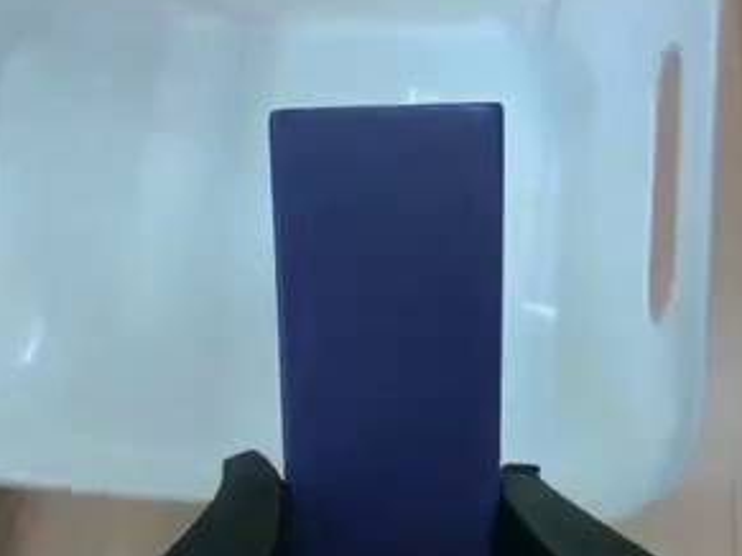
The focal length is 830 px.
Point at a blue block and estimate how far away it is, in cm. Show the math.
Pixel: (386, 172)
Opposite edges: (285, 428), (497, 421)
Size in the image = sqrt((497 - 285)^2 + (428 - 421)^2) = 212 px
True size ≈ 2.3 cm
Distance from the camera = focal length * true size / size in the image = 830 * 2.3 / 212 = 9.0 cm
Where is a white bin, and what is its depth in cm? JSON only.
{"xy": [29, 345], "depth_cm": 24.2}
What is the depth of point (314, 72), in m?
0.236
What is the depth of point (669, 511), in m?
0.218
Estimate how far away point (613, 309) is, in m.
0.198
